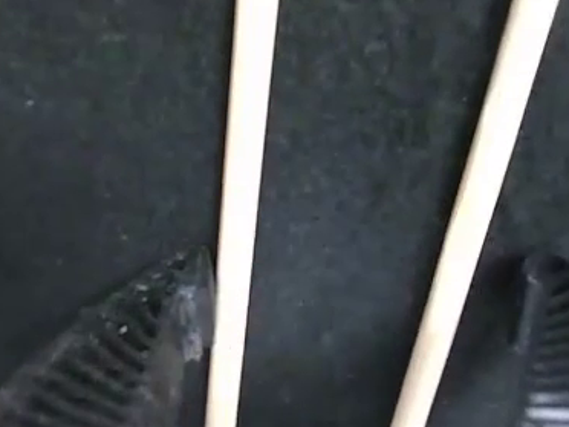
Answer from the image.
Q: is point (54, 417) more distant from the lens than point (23, 175)
Write 1 for yes and 0 for no.
A: 0
Q: depth from camera for point (360, 101)
Answer in cm. Leave out the unit.
A: 11.2
Q: From point (542, 169), how far is point (444, 305) in cm? Leave out the unit.
A: 3.0
Q: Estimate how far from the lens point (542, 169) is. Answer in cm. Leave out the unit.
A: 11.7
Q: distance point (23, 175) and point (549, 118)
Answer in cm. Leave out the unit.
A: 8.8
Q: How far does the camera sit from point (369, 231) in cm? Leave out the unit.
A: 12.3
